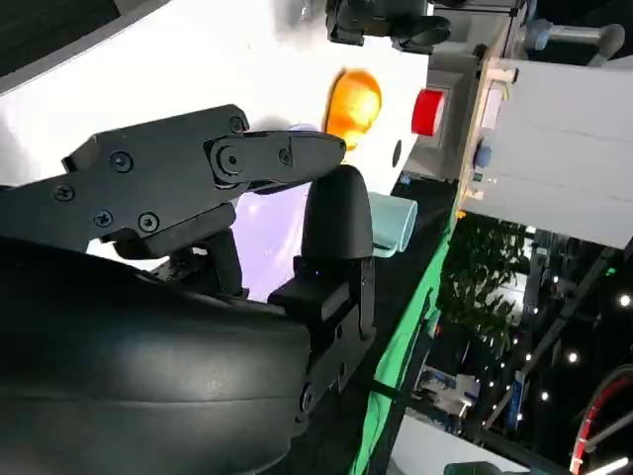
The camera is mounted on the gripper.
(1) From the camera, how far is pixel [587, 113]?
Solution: 1.9m
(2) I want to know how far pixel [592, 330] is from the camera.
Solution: 4.3m
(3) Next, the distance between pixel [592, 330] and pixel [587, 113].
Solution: 3.3m
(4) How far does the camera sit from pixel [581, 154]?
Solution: 2.1m
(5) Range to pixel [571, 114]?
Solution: 2.0m
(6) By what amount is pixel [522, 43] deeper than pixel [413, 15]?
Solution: 2.0m
